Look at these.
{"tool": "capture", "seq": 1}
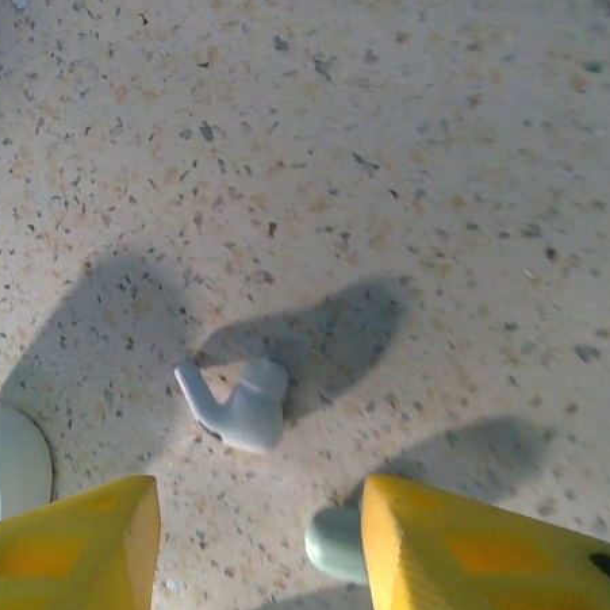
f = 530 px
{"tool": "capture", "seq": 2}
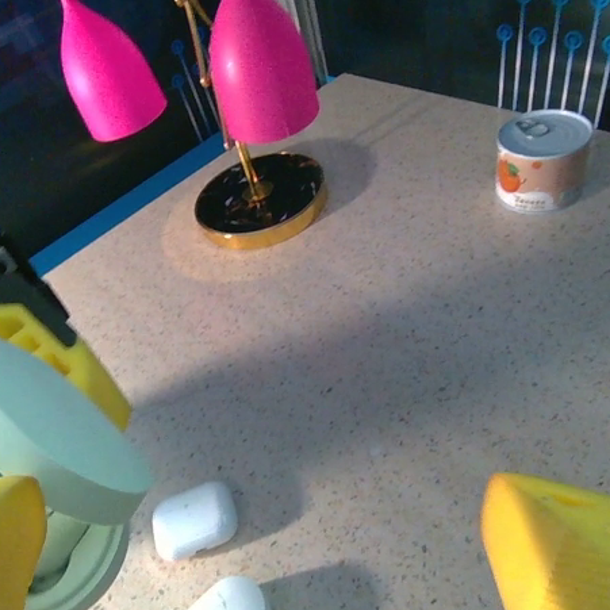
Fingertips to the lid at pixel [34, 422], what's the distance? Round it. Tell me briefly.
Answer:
The Euclidean distance from the gripper fingertips to the lid at pixel [34, 422] is 2 inches.
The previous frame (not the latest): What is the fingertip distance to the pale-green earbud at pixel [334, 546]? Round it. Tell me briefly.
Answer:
The distance from the fingertips to the pale-green earbud at pixel [334, 546] is 2 inches.
